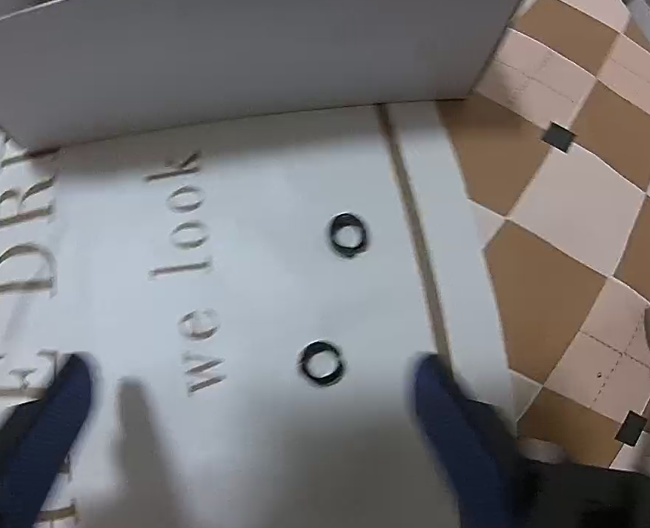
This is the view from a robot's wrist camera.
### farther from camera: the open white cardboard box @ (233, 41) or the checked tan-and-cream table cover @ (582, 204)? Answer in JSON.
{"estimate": "checked tan-and-cream table cover"}

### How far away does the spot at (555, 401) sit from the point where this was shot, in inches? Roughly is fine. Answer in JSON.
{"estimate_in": 6}

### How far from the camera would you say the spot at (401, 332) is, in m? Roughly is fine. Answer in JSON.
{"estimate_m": 0.14}

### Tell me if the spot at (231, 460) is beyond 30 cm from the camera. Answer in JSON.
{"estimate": false}

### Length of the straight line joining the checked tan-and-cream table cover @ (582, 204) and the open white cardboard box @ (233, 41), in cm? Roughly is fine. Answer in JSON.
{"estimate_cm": 14}

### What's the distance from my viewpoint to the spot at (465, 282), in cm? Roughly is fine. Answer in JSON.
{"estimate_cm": 15}

